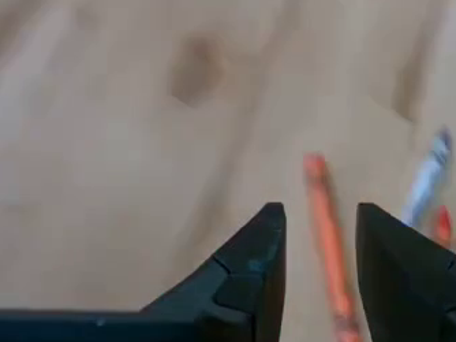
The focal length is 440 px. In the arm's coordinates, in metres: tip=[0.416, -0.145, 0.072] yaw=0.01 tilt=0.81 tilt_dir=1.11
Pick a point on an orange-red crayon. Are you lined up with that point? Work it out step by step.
Orange-red crayon: at (325, 220)
Where the gripper would land if it went straight down: (226, 259)
Offset right in the picture ~ 0.043 m
Offset up in the picture ~ 0.019 m
Picture right, in the arm's axes = (cos(yaw), sin(yaw)) = (cos(0.01), sin(0.01)) = (1.000, 0.010)
Picture up, in the arm's axes = (-sin(yaw), cos(yaw)) = (-0.010, 1.000)
Move = offset right * picture right + offset up * picture up = 0.043 * (1.000, 0.010) + 0.019 * (-0.010, 1.000) = (0.043, 0.019) m
Target = tip + move = (0.416, -0.145) + (0.043, 0.019) = (0.459, -0.126) m
Distance to move = sqrt(0.043**2 + 0.019**2) = 0.047 m
Lined up (within 0.02 m)? 0.047 >= 0.02, so no
